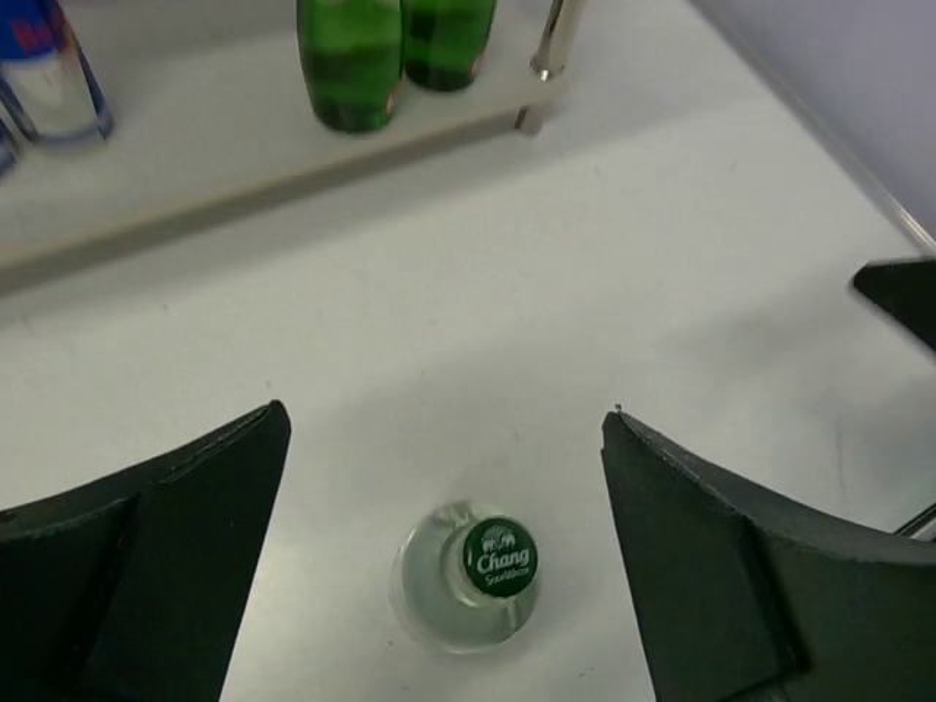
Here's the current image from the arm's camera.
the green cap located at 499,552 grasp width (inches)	1.0
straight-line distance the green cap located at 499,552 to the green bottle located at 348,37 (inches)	11.9
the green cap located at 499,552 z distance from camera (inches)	7.8
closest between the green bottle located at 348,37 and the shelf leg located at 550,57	green bottle
